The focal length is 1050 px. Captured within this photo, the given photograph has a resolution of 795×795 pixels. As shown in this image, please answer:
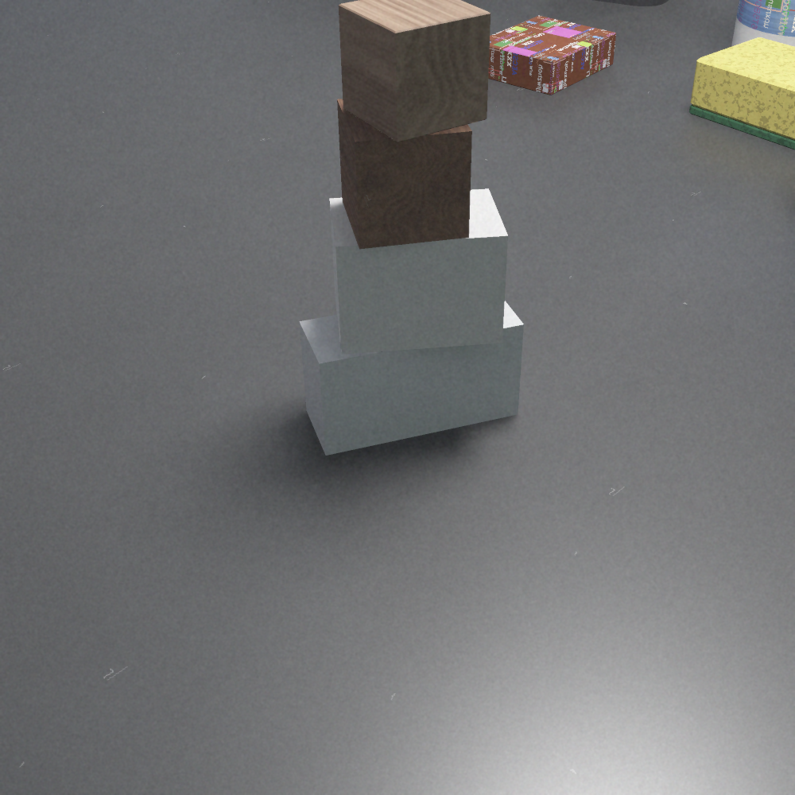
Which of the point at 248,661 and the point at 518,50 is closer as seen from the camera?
the point at 248,661

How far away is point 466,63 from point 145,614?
0.229 metres

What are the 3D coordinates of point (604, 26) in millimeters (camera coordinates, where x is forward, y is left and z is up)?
(934, -183, 328)

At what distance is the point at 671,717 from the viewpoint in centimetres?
34.5

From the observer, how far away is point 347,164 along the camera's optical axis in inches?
16.00

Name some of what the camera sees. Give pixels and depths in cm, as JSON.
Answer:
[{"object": "box", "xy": [548, 54], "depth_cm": 79.7}, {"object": "cube", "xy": [404, 184], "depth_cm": 39.0}]

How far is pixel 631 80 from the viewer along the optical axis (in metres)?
0.823

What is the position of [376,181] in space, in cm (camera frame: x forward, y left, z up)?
(38.7, 0.8, 7.9)

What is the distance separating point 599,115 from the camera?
0.766m

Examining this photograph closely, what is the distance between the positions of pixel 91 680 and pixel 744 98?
1.919 feet

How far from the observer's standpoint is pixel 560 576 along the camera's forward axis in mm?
397

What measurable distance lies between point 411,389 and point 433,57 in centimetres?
14.3

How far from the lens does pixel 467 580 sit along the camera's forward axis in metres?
0.396

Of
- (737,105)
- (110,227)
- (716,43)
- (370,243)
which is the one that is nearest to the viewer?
(370,243)

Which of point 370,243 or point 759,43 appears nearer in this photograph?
point 370,243

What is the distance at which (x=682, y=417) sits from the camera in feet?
1.557

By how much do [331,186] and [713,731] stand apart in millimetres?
439

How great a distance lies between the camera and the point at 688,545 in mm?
409
